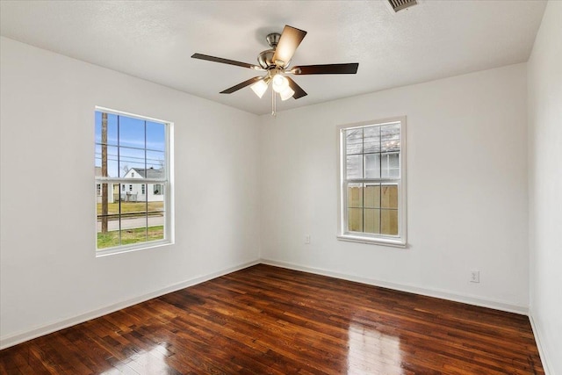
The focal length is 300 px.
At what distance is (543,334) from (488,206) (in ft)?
4.33

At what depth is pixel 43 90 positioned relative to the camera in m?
2.74

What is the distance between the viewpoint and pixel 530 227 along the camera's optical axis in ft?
9.65

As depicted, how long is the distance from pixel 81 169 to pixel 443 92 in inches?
157

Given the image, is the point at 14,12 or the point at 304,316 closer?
the point at 14,12

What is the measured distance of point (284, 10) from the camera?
213 centimetres

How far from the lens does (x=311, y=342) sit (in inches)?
100

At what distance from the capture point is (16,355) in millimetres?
2365

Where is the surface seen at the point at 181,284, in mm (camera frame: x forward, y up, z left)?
(3938, -1272, 1301)

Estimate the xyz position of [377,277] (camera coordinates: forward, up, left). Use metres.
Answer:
(4.00, -1.20, -1.27)

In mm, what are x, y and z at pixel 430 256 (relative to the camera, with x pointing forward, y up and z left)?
(3598, -827, -1785)

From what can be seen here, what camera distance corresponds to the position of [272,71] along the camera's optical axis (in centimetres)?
244

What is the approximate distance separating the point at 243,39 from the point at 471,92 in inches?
100.0

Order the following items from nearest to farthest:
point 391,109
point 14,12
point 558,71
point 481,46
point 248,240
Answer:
1. point 558,71
2. point 14,12
3. point 481,46
4. point 391,109
5. point 248,240

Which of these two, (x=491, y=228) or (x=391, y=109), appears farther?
(x=391, y=109)

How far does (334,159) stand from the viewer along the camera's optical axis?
14.3ft

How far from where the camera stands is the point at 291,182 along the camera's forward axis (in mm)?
4820

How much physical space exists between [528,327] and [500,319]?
0.72 ft

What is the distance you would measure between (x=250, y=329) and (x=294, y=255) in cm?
210

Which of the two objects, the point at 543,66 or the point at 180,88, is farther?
the point at 180,88

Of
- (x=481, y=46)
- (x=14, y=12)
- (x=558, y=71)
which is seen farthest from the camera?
(x=481, y=46)

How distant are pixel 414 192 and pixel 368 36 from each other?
2010mm

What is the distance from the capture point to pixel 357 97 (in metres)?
4.12
